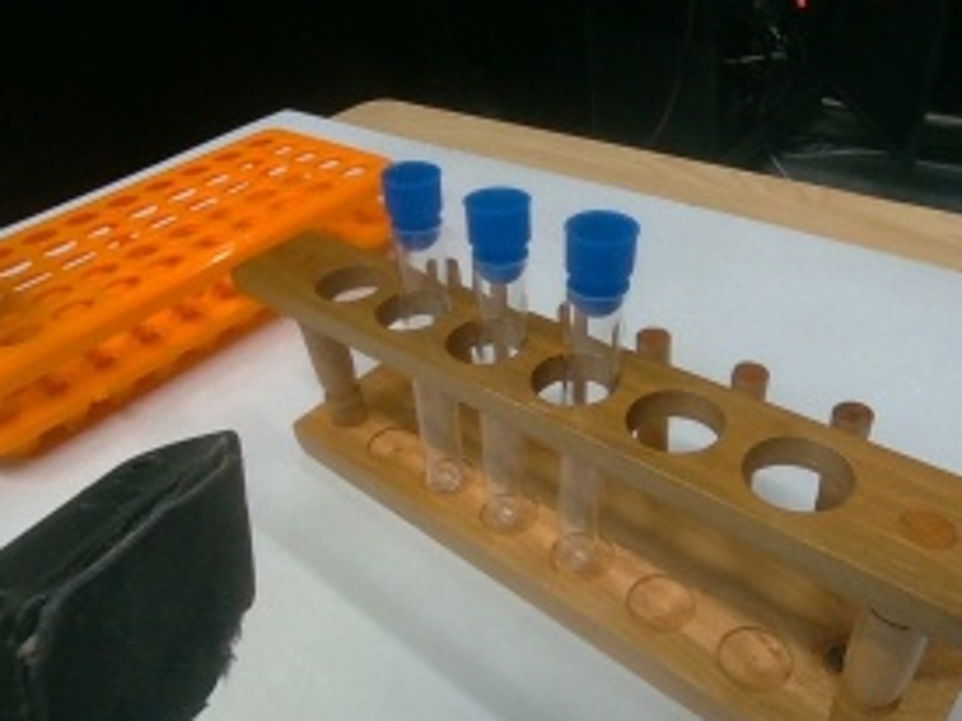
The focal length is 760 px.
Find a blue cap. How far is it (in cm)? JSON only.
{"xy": [498, 204], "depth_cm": 18.0}
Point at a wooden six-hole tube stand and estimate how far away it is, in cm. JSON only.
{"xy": [795, 617], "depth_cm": 21.4}
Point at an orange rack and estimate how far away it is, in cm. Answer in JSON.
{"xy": [96, 299], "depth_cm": 32.9}
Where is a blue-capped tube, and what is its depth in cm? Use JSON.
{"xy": [599, 232], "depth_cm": 16.9}
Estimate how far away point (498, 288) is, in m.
0.19
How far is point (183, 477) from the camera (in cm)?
7.3
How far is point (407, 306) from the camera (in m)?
0.22
